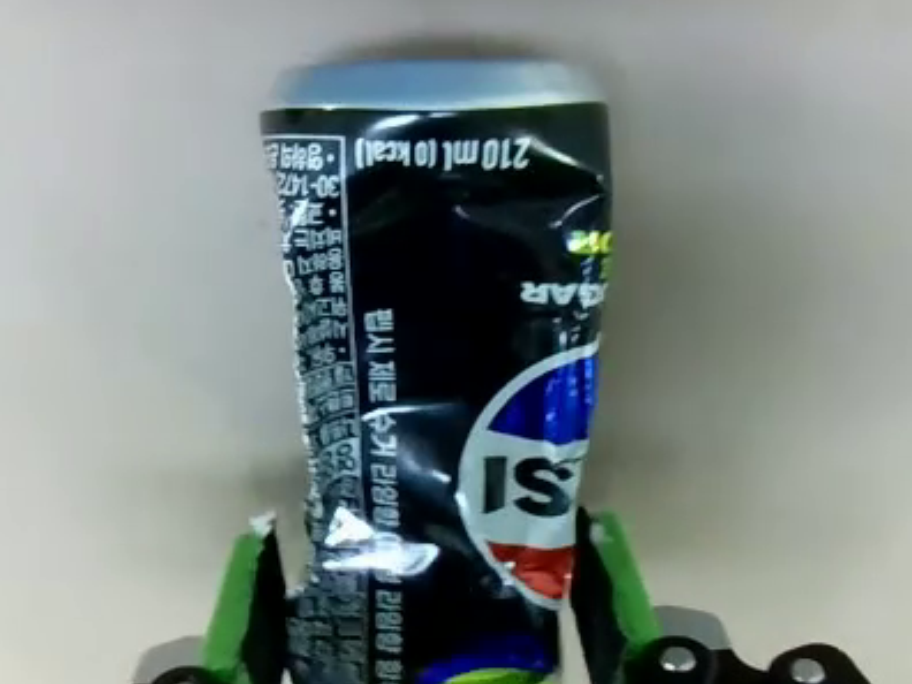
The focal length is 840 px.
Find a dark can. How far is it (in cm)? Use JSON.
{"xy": [445, 185], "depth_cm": 10.5}
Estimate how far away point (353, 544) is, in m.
0.125
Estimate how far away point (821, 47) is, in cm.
13.1
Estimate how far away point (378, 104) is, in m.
0.104
